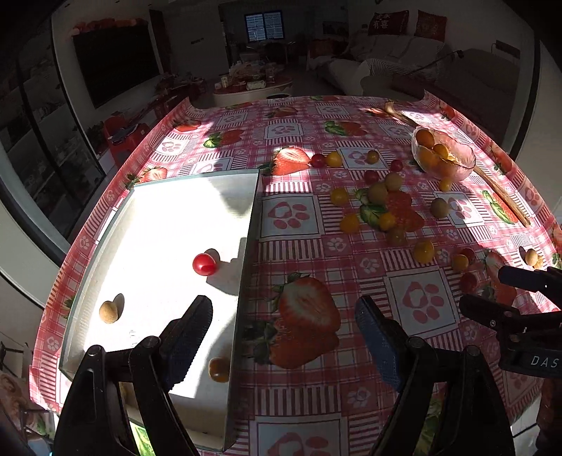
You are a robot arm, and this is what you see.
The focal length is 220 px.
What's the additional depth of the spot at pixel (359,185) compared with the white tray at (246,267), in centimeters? 9.5
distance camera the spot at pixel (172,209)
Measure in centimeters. 27.3
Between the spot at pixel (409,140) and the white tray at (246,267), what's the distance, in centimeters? 41.0
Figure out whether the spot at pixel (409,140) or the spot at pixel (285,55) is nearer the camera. spot at pixel (409,140)
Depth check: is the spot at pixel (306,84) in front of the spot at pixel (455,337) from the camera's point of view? No
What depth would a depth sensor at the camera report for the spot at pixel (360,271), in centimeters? 19.9
